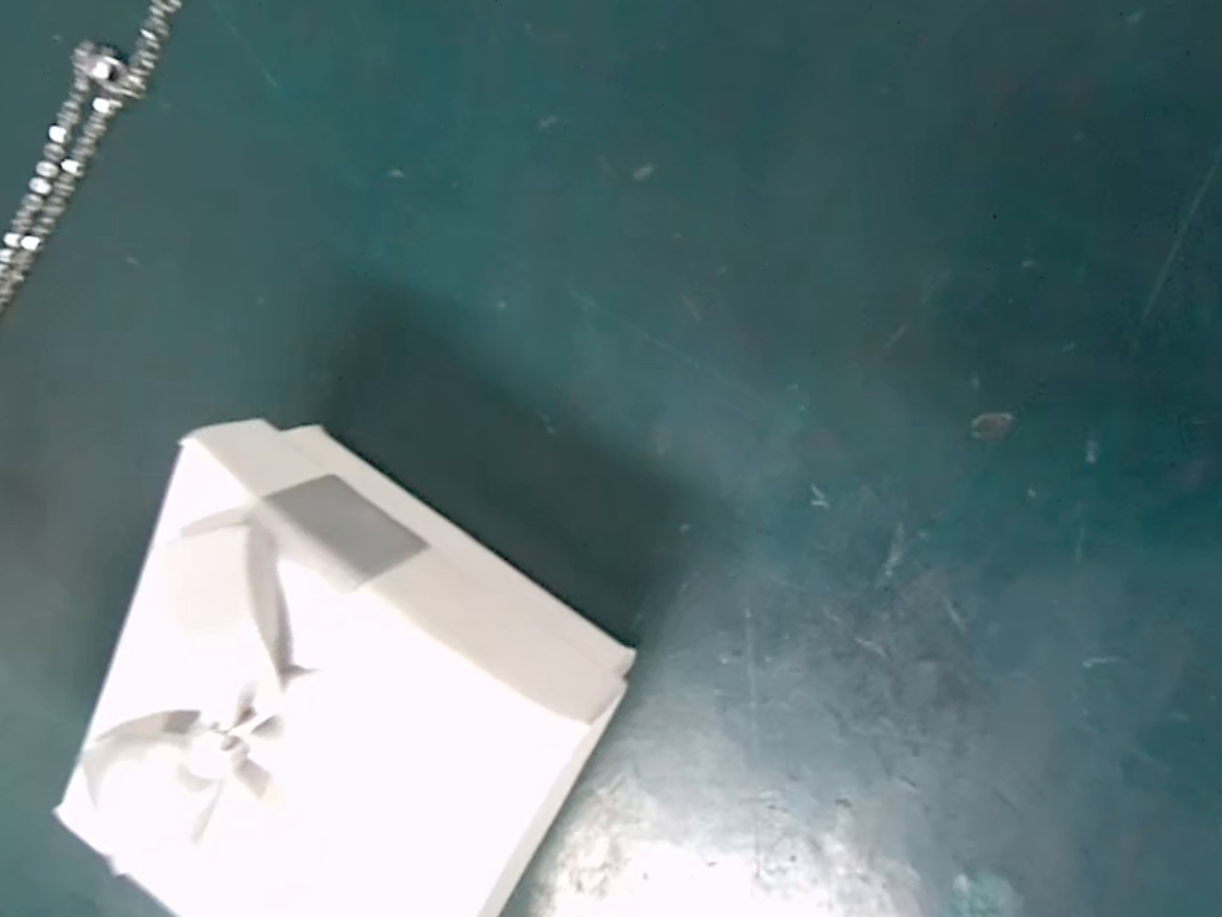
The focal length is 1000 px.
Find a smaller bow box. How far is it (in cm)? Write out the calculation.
Position in the image: (357, 703)
Opposite edges: (131, 603), (518, 879)
Size in the image = sqrt((518 - 131)**2 + (879 - 603)**2) = 475 px
Physical size ~ 7.4 cm
Distance = focal length * physical size / size in the image = 1000 * 7.4 / 475 = 15.6 cm
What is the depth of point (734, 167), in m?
0.153
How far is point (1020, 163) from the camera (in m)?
0.140
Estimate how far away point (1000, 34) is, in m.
0.138
